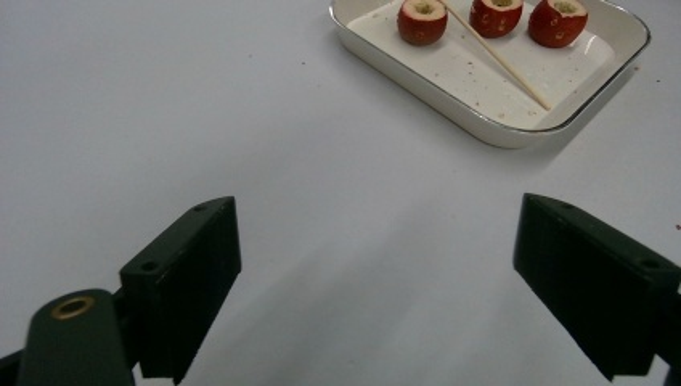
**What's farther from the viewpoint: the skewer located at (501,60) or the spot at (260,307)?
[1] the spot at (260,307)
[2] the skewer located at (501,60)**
2

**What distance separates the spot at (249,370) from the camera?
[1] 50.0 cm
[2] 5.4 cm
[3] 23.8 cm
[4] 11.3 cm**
4

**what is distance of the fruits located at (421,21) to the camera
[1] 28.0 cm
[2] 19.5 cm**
2

